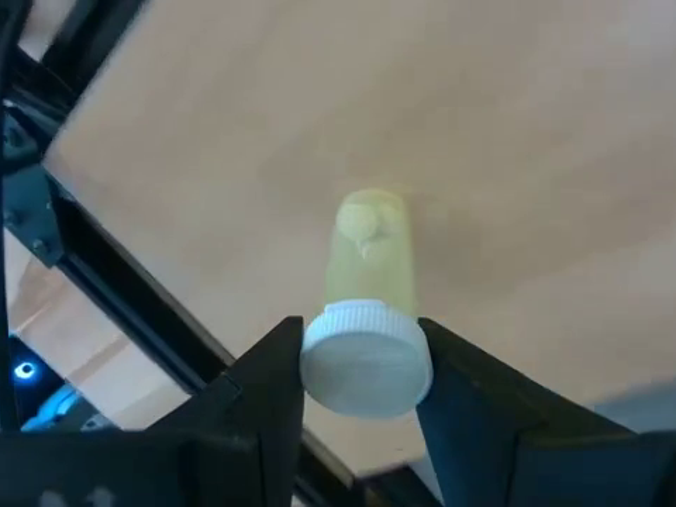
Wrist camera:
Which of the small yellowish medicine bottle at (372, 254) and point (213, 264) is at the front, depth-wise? small yellowish medicine bottle at (372, 254)
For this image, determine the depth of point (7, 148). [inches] 7.7
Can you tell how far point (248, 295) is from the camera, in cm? 17.9
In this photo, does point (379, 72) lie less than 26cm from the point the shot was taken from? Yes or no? yes
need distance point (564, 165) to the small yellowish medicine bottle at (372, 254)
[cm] 6.2
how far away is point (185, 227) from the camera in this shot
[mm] 171
